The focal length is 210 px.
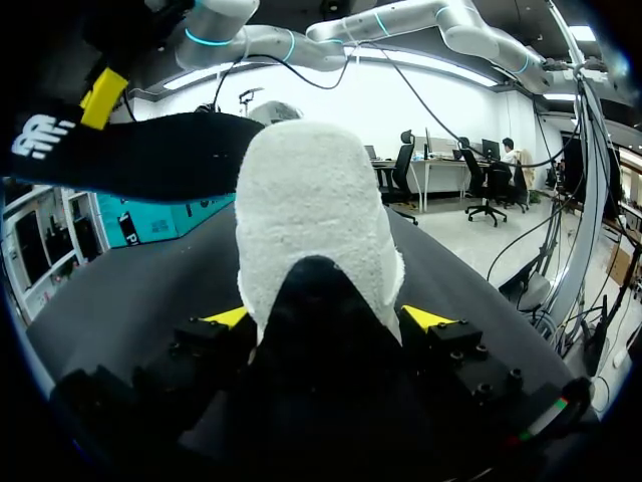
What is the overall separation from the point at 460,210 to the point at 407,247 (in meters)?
3.267

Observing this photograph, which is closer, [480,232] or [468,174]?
[480,232]

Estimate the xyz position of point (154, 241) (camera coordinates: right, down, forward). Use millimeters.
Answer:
(-353, 11, 332)

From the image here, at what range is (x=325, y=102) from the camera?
2.767m

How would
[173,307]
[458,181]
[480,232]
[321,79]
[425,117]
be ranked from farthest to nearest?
[458,181] → [425,117] → [321,79] → [480,232] → [173,307]

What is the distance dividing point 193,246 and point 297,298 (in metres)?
0.306

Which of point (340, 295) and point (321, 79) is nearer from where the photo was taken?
point (340, 295)

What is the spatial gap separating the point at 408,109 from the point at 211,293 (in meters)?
3.716

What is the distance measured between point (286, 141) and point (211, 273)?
0.665 ft

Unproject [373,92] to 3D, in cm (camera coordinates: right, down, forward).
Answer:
(75.7, -226.5, 273.2)

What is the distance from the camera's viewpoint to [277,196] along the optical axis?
0.064 m

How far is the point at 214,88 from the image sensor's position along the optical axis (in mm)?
2500

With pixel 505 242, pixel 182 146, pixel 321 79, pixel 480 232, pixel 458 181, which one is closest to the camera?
pixel 182 146

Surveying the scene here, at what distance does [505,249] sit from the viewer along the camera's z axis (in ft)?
4.944

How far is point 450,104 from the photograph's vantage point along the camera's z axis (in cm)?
277.4

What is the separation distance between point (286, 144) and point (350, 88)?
3.493 meters

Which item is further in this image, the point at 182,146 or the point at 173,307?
the point at 173,307

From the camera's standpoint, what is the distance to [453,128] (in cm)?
293.2

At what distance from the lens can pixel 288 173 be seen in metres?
0.063

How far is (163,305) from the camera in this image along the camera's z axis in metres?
0.154

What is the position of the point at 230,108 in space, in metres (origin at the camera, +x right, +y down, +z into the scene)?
(-1.517, -2.018, 2.666)

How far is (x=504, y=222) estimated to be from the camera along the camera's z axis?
217.5 centimetres

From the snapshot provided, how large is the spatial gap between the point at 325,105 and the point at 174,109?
2704 mm
